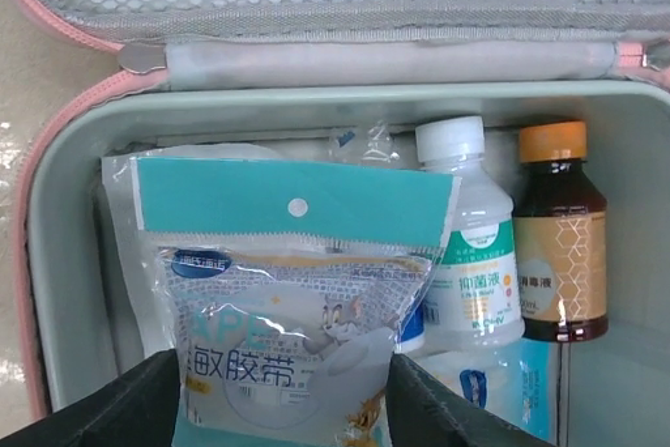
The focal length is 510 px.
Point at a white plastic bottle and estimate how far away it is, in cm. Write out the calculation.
Pixel: (473, 306)
Opposite edges: (456, 119), (476, 348)
Size in the image = sqrt((476 - 456)**2 + (348 - 119)**2) = 230 px
True size ~ 9.8 cm
Distance = focal length * true size / size in the image = 510 * 9.8 / 230 = 21.7 cm
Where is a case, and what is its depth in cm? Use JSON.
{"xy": [264, 51], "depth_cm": 15.3}
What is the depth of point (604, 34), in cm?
17.4
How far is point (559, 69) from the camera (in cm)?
17.5
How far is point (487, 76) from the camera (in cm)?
17.2
